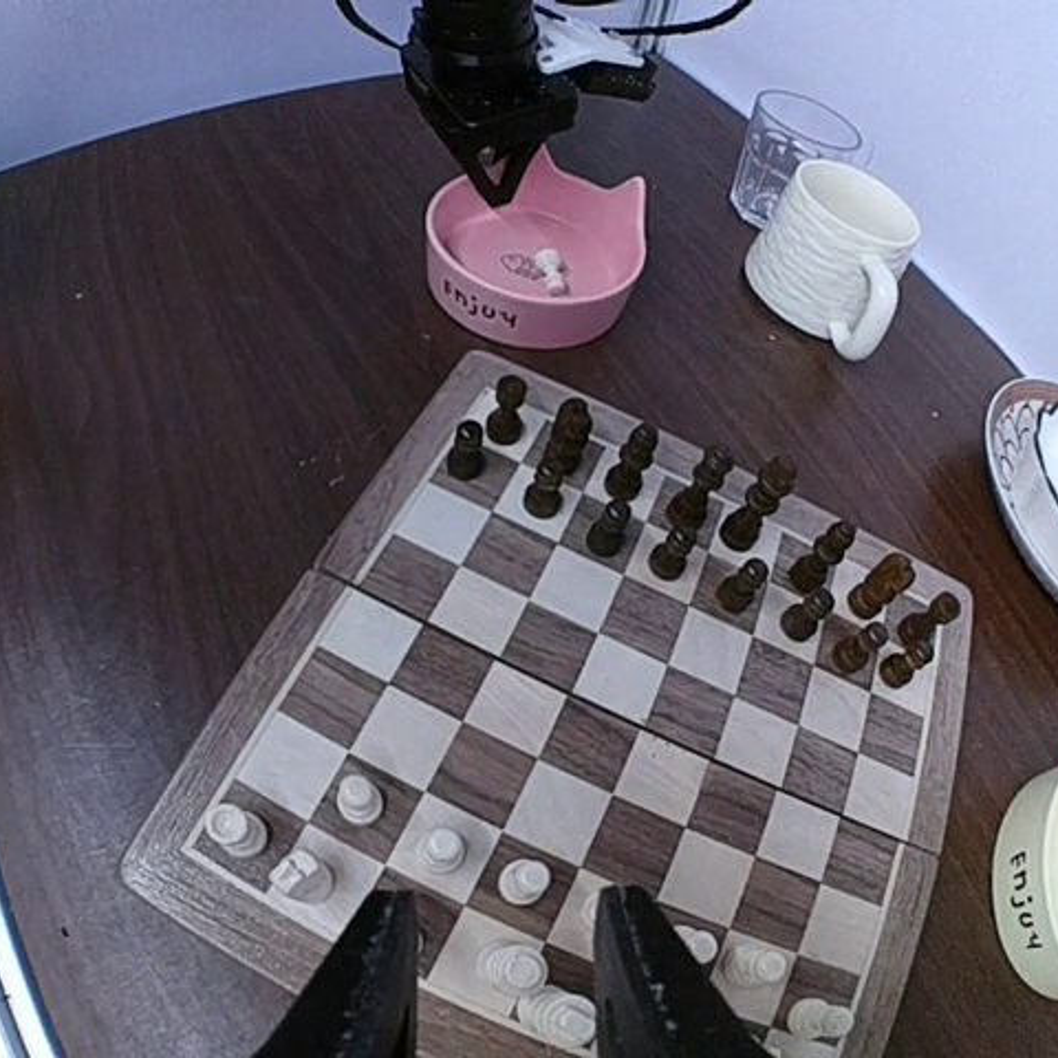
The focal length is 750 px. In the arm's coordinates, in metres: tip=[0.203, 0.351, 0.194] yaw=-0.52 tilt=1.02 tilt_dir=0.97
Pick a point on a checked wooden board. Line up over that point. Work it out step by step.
Checked wooden board: pixel (657, 673)
Spot straight below the gripper: (447, 952)
Gap right in the image: about 0.080 m
Gap up in the image: about 0.106 m
Image right, in the arm's axes = (cos(yaw), sin(yaw)) = (cos(-0.52), sin(-0.52)) = (0.868, -0.497)
Image up, in the arm's axes = (-sin(yaw), cos(yaw)) = (0.497, 0.868)
Move = gap right * image right + gap up * image up = 0.080 * (0.868, -0.497) + 0.106 * (0.497, 0.868) = (0.122, 0.052) m
Goal = tip + move = (0.203, 0.351) + (0.122, 0.052) = (0.325, 0.403) m
Distance to move = sqrt(0.122^2 + 0.052^2) = 0.133 m
Lined up to begin with (within 0.02 m)? 0.133 >= 0.02, so no
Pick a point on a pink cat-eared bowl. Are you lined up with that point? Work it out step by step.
Pink cat-eared bowl: pixel (519, 325)
Spot straight below the gripper: (447, 952)
Gap right in the image: about 0.031 m
Gap up in the image: about 0.305 m
Image right, in the arm's axes = (cos(yaw), sin(yaw)) = (cos(-0.52), sin(-0.52)) = (0.868, -0.497)
Image up, in the arm's axes = (-sin(yaw), cos(yaw)) = (0.497, 0.868)
Move = gap right * image right + gap up * image up = 0.031 * (0.868, -0.497) + 0.305 * (0.497, 0.868) = (0.178, 0.249) m
Goal = tip + move = (0.203, 0.351) + (0.178, 0.249) = (0.381, 0.600) m
Distance to move = sqrt(0.178^2 + 0.249^2) = 0.306 m
Lined up (within 0.02 m)? 0.306 >= 0.02, so no
